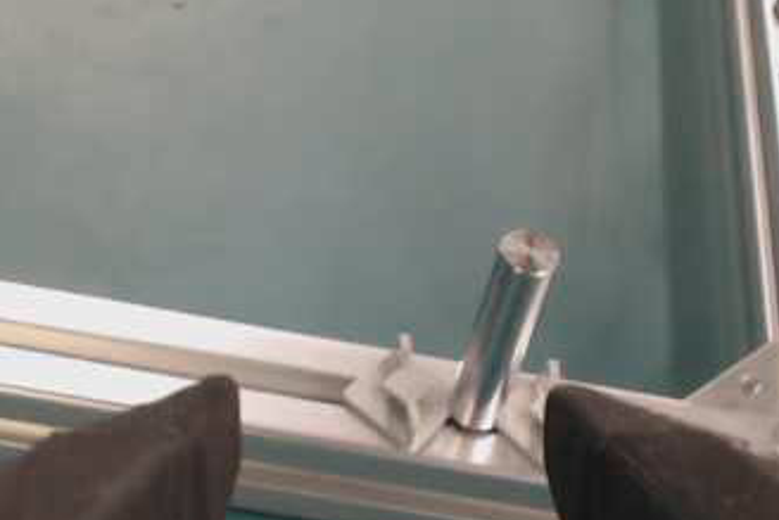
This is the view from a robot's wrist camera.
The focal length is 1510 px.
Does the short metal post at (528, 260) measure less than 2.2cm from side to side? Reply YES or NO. YES
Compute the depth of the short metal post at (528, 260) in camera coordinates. approx. 29.3cm
